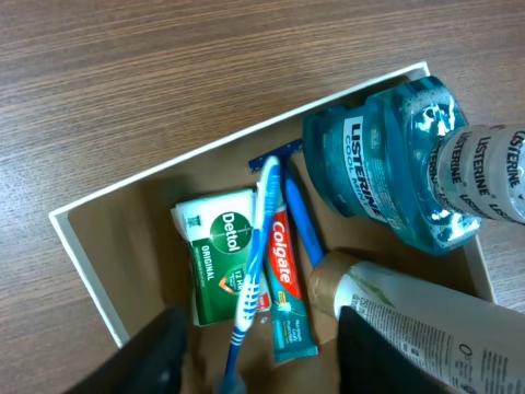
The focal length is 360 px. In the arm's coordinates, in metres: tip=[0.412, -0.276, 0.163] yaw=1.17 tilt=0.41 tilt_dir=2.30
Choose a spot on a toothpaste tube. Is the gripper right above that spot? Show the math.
Toothpaste tube: at (295, 345)
Going straight down, the gripper lands at: (223, 229)
Gap right in the image: about 0.059 m
Gap up in the image: about -0.098 m
Image right, in the arm's axes = (cos(yaw), sin(yaw)) = (cos(1.17), sin(1.17)) = (0.390, 0.921)
Image up, in the arm's axes = (-sin(yaw), cos(yaw)) = (-0.921, 0.390)
Move = gap right * image right + gap up * image up = 0.059 * (0.390, 0.921) + (-0.098) * (-0.921, 0.390) = (0.113, 0.016) m
New position = tip + move = (0.412, -0.276) + (0.113, 0.016) = (0.525, -0.260) m
Length of the move = sqrt(0.113^2 + 0.016^2) = 0.114 m
Lined up (within 0.02 m)? 0.114 >= 0.02, so no
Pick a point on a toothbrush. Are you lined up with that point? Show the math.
Toothbrush: at (268, 184)
Going straight down, the gripper lands at: (223, 229)
Gap right in the image: about 0.031 m
Gap up in the image: about 0.028 m
Image right, in the arm's axes = (cos(yaw), sin(yaw)) = (cos(1.17), sin(1.17)) = (0.390, 0.921)
Image up, in the arm's axes = (-sin(yaw), cos(yaw)) = (-0.921, 0.390)
Move = gap right * image right + gap up * image up = 0.031 * (0.390, 0.921) + 0.028 * (-0.921, 0.390) = (-0.014, 0.039) m
New position = tip + move = (0.412, -0.276) + (-0.014, 0.039) = (0.398, -0.237) m
Length of the move = sqrt((-0.014)^2 + 0.039^2) = 0.041 m
Lined up (within 0.02 m)? 0.041 >= 0.02, so no
